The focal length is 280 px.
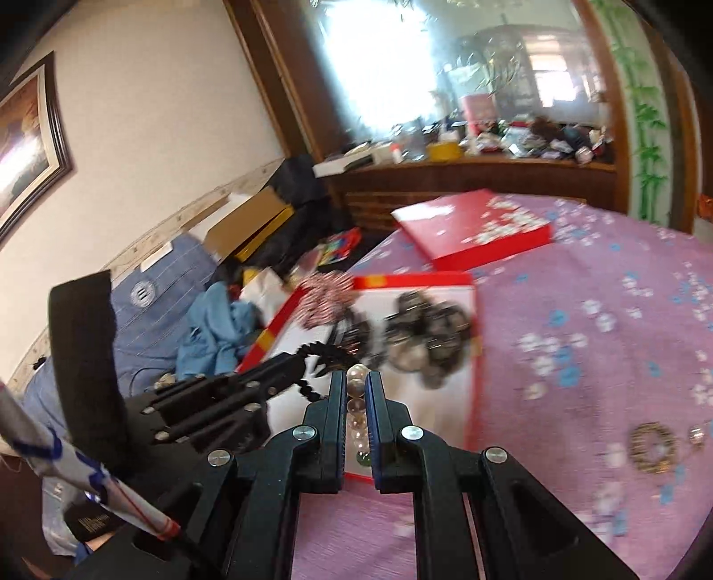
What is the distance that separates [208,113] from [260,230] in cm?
94.8

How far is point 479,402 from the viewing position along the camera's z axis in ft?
0.741

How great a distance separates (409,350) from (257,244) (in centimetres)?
95.0

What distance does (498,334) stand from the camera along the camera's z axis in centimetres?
27.9

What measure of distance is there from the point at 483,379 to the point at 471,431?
60mm

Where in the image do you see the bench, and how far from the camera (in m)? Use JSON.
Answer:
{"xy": [579, 357], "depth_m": 0.211}

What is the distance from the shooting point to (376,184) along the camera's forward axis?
1007 millimetres

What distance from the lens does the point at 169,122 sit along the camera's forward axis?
0.995m

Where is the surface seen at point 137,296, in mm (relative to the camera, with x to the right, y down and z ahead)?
(-971, -55, 962)

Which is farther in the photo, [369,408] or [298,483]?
[369,408]

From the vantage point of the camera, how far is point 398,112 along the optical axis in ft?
3.012

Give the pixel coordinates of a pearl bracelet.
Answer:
[356, 401]

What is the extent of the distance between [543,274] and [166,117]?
177.6 cm

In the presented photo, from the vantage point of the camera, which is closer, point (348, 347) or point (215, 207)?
point (348, 347)

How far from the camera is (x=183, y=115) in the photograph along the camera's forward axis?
1.037 m

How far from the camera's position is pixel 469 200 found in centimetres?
50.8

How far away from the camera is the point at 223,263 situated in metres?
1.084

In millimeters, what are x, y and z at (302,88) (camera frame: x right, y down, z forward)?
(-235, -1045, 978)

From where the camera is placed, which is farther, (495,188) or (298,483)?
(495,188)
